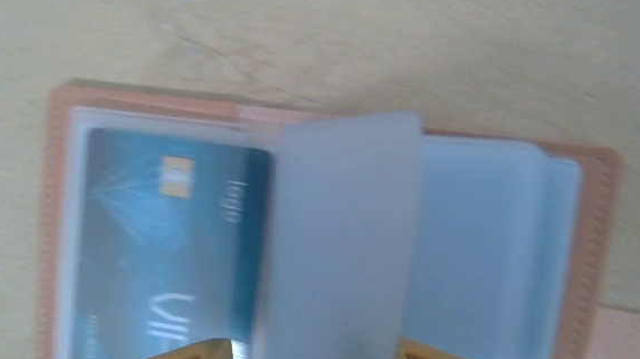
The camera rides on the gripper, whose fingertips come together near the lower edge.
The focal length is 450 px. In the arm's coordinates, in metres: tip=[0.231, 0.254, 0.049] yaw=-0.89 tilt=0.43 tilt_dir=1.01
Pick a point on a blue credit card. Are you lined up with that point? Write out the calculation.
Blue credit card: at (157, 257)
Spot straight below the gripper: (322, 305)
Offset right in the image: about -0.048 m
Offset up in the image: about 0.014 m
Image right, in the arm's axes = (cos(yaw), sin(yaw)) = (cos(-0.89), sin(-0.89)) = (0.629, -0.777)
Image up, in the arm's axes = (-sin(yaw), cos(yaw)) = (0.777, 0.629)
Move = offset right * image right + offset up * image up = -0.048 * (0.629, -0.777) + 0.014 * (0.777, 0.629) = (-0.019, 0.046) m
Target = tip + move = (0.231, 0.254) + (-0.019, 0.046) = (0.212, 0.300) m
Length of the move = sqrt((-0.019)^2 + 0.046^2) = 0.050 m
Lined up (within 0.02 m)? 0.050 >= 0.02, so no
